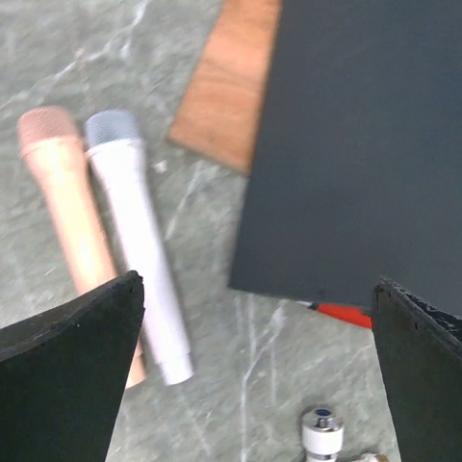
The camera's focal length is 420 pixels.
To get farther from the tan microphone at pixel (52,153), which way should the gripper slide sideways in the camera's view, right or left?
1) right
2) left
1) right
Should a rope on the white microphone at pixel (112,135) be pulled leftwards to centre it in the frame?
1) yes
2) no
2) no
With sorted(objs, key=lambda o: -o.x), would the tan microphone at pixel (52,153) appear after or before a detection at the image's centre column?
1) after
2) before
1) after
